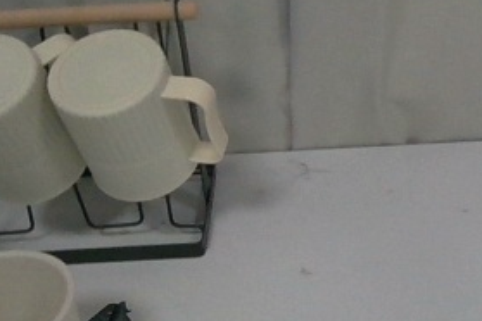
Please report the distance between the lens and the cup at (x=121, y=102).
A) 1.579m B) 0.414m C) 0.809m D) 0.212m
B) 0.414m
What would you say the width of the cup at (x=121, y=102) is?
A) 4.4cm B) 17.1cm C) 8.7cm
C) 8.7cm
